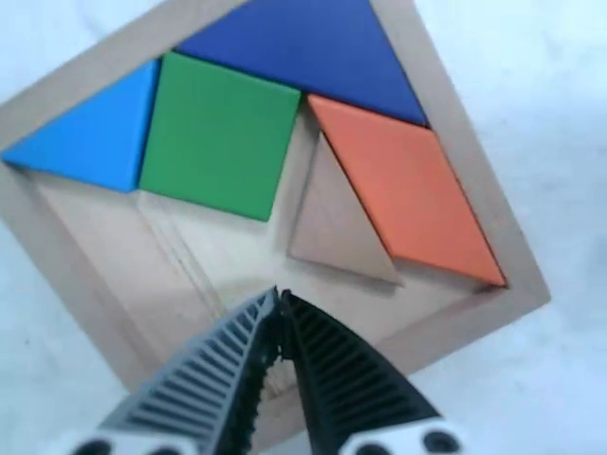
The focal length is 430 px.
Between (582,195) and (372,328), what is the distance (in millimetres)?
76

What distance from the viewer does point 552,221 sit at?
132mm

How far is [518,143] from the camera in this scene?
127 mm

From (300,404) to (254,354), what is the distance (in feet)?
0.136

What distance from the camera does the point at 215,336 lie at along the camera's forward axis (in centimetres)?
10.2

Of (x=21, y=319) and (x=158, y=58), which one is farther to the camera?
(x=21, y=319)

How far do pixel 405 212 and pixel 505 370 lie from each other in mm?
67

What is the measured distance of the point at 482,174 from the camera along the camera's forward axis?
11.9cm

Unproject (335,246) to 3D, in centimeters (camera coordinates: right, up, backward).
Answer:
(0.9, -0.5, -12.2)

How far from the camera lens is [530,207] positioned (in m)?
0.131

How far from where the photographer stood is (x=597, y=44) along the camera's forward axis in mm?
122

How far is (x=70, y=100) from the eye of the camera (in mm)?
111

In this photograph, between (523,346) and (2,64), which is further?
(523,346)

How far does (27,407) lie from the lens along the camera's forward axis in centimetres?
13.7

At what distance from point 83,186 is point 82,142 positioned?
0.016m

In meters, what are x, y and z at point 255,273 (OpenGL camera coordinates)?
(-0.014, -0.014, -0.129)

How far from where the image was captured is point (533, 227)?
0.132m

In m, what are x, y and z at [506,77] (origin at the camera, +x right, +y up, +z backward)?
(0.058, 0.043, -0.123)

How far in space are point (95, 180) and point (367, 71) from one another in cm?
7.7

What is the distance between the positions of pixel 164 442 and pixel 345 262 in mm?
67
